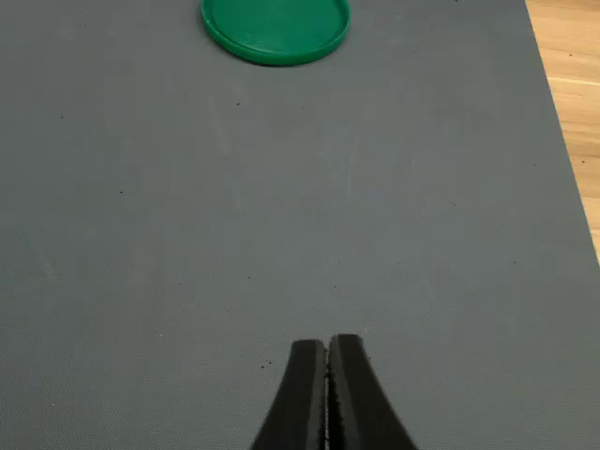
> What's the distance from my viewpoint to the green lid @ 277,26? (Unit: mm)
about 335 mm
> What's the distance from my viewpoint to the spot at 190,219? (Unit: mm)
about 257 mm
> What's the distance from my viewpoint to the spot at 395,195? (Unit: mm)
about 278 mm
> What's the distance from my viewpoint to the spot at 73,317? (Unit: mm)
about 226 mm
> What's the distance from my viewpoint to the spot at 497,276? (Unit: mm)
about 257 mm
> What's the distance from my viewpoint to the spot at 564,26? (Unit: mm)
about 377 mm
